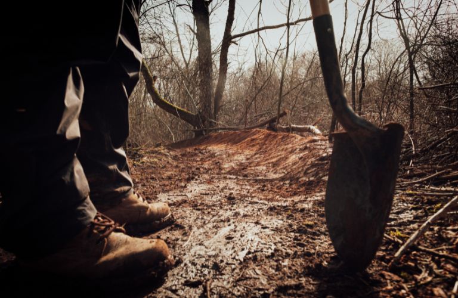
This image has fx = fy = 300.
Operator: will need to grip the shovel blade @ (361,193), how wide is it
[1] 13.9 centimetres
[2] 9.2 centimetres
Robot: 1
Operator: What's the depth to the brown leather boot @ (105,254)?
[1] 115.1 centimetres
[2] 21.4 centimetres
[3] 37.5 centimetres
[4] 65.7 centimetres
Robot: 4
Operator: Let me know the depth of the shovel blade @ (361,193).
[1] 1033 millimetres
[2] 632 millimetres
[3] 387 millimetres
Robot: 2
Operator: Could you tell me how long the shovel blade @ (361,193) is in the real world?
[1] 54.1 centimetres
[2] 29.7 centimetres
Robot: 2
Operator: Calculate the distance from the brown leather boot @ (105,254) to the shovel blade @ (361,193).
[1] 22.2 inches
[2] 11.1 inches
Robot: 1
